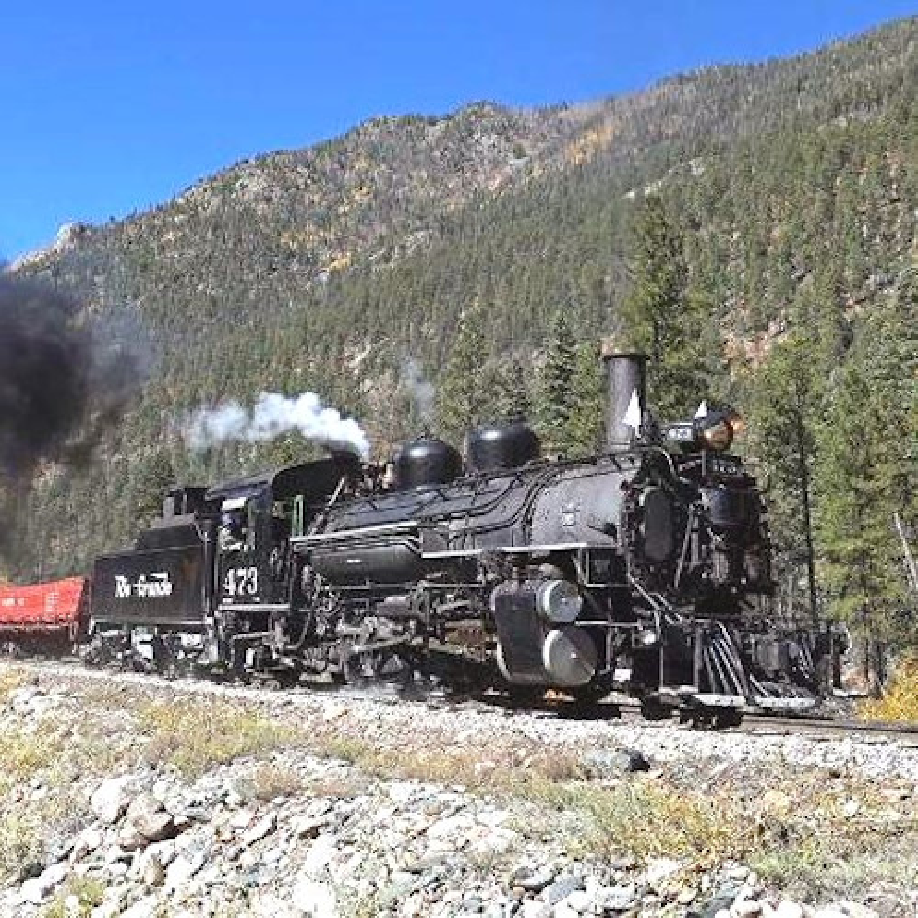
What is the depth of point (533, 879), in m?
6.812
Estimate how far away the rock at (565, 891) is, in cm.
660.5
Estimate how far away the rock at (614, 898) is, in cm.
631.6
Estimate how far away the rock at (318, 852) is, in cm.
854.7
